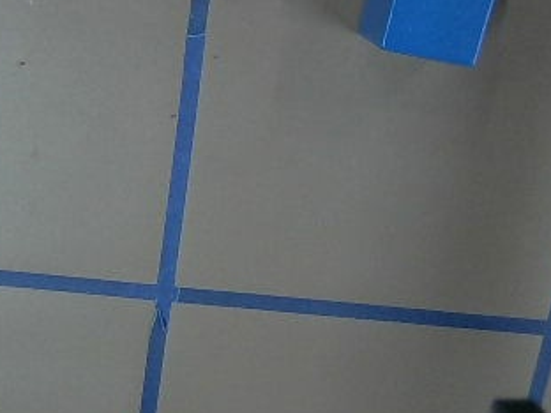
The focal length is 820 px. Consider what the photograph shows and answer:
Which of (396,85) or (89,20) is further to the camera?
(396,85)

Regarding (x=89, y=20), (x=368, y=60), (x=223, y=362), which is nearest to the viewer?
(x=89, y=20)

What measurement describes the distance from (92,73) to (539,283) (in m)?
0.29

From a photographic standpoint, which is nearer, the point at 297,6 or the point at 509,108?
the point at 297,6

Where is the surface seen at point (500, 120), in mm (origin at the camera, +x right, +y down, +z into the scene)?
(127, -49, 482)

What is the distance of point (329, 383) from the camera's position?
1.731ft

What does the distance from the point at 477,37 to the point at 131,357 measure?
0.27m

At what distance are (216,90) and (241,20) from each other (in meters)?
0.04

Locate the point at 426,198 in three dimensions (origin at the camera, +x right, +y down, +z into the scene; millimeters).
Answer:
(87, -5, 493)

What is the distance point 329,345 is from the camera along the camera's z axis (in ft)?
1.70

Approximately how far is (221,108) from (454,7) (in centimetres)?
13.4

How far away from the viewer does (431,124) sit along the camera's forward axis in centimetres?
47.7

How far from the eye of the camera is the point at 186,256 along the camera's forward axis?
19.09 inches

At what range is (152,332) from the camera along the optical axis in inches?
19.65

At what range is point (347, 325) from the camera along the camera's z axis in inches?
20.27

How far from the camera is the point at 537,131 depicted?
48.7 centimetres

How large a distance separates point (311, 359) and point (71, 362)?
146 millimetres

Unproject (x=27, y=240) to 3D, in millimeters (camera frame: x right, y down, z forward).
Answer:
(-143, 21, 468)

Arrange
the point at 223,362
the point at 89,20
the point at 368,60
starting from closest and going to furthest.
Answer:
the point at 89,20, the point at 368,60, the point at 223,362

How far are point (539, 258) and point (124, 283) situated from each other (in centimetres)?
24.7

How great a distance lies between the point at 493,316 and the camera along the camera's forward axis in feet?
1.73

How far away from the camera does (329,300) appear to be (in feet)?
1.67

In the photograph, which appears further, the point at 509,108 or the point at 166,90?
the point at 509,108
